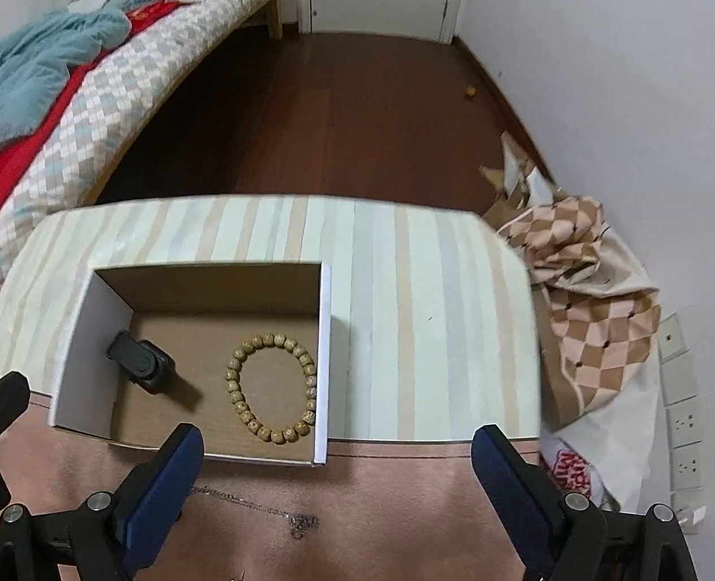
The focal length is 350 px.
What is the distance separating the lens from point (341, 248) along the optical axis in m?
0.304

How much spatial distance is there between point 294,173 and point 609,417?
0.998 m

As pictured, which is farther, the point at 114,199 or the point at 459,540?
the point at 114,199

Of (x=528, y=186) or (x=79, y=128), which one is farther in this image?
(x=528, y=186)

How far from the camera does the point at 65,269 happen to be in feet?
0.909

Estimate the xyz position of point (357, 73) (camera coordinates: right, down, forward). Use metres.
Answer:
(0.015, -0.998, 1.373)

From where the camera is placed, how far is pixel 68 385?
0.539ft

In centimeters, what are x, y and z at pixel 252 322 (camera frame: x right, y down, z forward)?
(-8.1, 2.4, 26.0)

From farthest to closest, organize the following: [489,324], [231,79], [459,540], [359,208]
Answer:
[231,79], [359,208], [489,324], [459,540]

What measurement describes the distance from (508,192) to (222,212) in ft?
2.051

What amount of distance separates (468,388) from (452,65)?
6.173 ft

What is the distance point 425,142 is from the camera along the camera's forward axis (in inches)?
43.83

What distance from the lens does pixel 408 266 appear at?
0.298m

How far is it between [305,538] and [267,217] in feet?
0.895

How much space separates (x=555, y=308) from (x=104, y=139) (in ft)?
2.880

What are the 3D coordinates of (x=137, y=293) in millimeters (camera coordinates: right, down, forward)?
(-170, -2, 232)

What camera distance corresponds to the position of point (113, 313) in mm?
224

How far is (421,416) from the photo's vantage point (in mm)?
236

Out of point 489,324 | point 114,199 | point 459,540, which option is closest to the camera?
point 459,540

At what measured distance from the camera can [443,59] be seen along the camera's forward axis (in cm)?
158.7

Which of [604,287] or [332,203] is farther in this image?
[604,287]

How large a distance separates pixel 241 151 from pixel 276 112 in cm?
26.0

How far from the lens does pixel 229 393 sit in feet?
0.762
